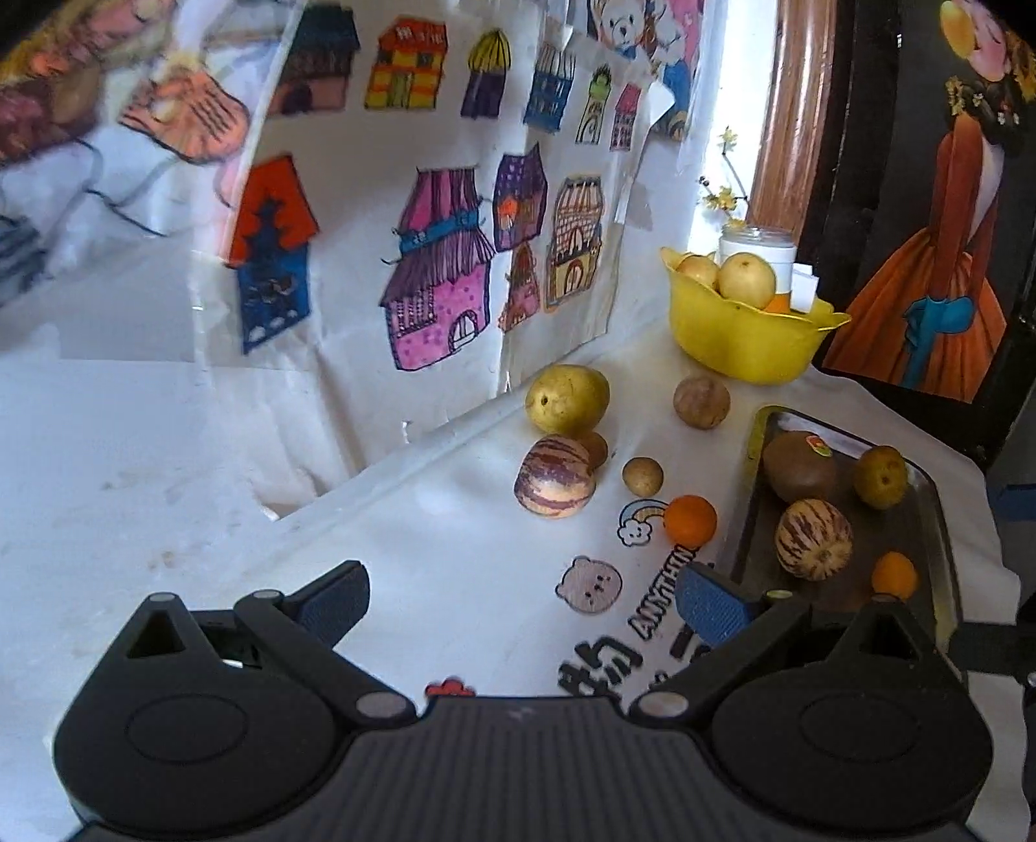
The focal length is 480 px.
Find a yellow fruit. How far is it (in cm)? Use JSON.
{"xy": [566, 401], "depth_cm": 32.8}
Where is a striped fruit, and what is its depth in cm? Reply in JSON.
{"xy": [814, 533], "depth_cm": 24.1}
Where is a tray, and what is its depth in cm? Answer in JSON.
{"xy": [912, 527], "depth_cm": 30.9}
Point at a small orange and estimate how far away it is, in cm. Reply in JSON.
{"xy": [688, 519], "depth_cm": 27.2}
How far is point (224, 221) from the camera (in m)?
0.141
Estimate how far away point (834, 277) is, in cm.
67.5
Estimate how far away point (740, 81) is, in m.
0.423
